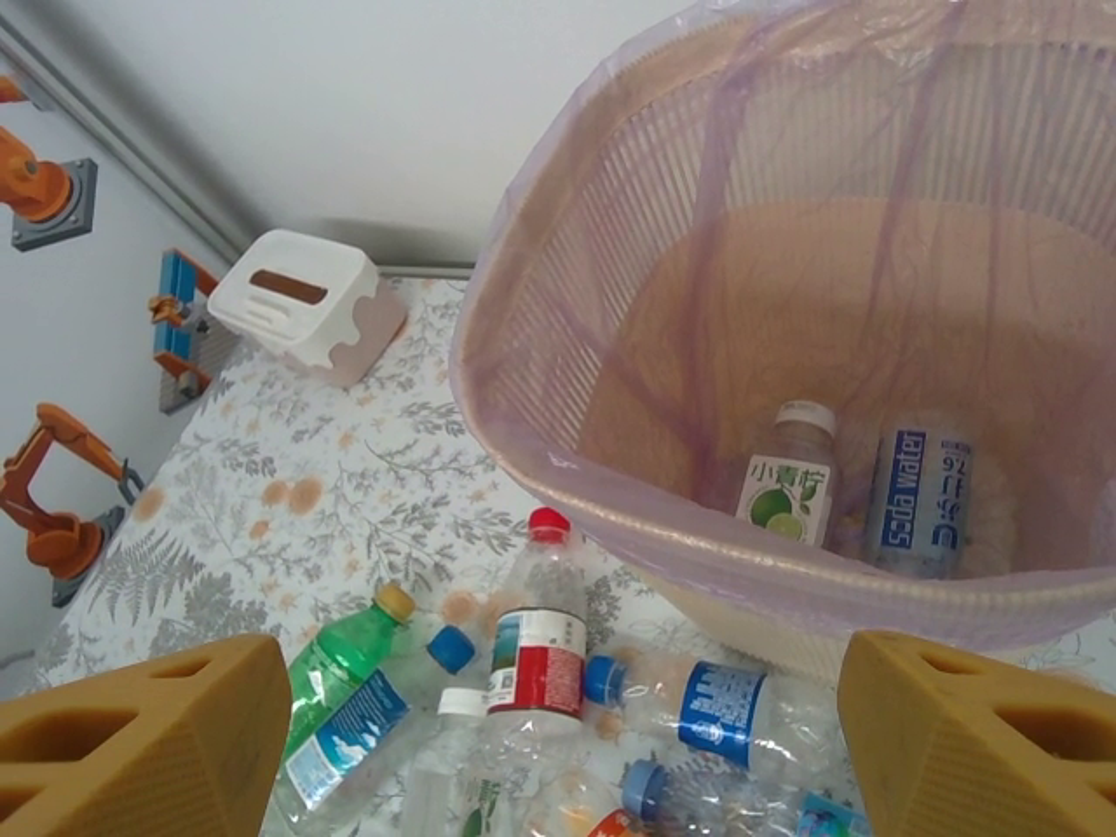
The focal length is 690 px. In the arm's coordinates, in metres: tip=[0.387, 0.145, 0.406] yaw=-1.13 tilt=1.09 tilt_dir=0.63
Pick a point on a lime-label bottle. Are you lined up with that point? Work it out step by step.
Lime-label bottle: pixel (789, 480)
Going straight down, the gripper lands at: (794, 830)
Offset right in the image ≈ 0.039 m
Offset up in the image ≈ 0.194 m
Image right, in the arm's axes = (cos(yaw), sin(yaw)) = (cos(-1.13), sin(-1.13)) = (0.427, -0.904)
Image up, in the arm's axes = (-sin(yaw), cos(yaw)) = (0.904, 0.427)
Move = offset right · image right + offset up · image up = 0.039 · (0.427, -0.904) + 0.194 · (0.904, 0.427) = (0.192, 0.048) m
Target = tip + move = (0.387, 0.145) + (0.192, 0.048) = (0.579, 0.193) m
Distance to move = √(0.192² + 0.048²) = 0.198 m
Lined up (within 0.02 m)? 0.198 ≥ 0.02, so no
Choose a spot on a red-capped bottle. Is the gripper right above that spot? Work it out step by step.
Red-capped bottle: pixel (541, 619)
Going straight down, the gripper lands at: (794, 830)
Offset right in the image ≈ -0.134 m
Offset up in the image ≈ 0.121 m
Image right, in the arm's axes = (cos(yaw), sin(yaw)) = (cos(-1.13), sin(-1.13)) = (0.427, -0.904)
Image up, in the arm's axes = (-sin(yaw), cos(yaw)) = (0.904, 0.427)
Move = offset right · image right + offset up · image up = -0.134 · (0.427, -0.904) + 0.121 · (0.904, 0.427) = (0.052, 0.173) m
Target = tip + move = (0.387, 0.145) + (0.052, 0.173) = (0.439, 0.318) m
Distance to move = √(0.052² + 0.173²) = 0.181 m
Lined up (within 0.02 m)? 0.181 ≥ 0.02, so no
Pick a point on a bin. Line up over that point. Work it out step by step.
Bin: pixel (558, 262)
Going straight down, the gripper lands at: (794, 830)
Offset right in the image ≈ -0.041 m
Offset up in the image ≈ 0.207 m
Image right, in the arm's axes = (cos(yaw), sin(yaw)) = (cos(-1.13), sin(-1.13)) = (0.427, -0.904)
Image up, in the arm's axes = (-sin(yaw), cos(yaw)) = (0.904, 0.427)
Move = offset right · image right + offset up · image up = -0.041 · (0.427, -0.904) + 0.207 · (0.904, 0.427) = (0.170, 0.125) m
Target = tip + move = (0.387, 0.145) + (0.170, 0.125) = (0.557, 0.270) m
Distance to move = √(0.170² + 0.125²) = 0.211 m
Lined up before moving (within 0.02 m)? 0.211 ≥ 0.02, so no
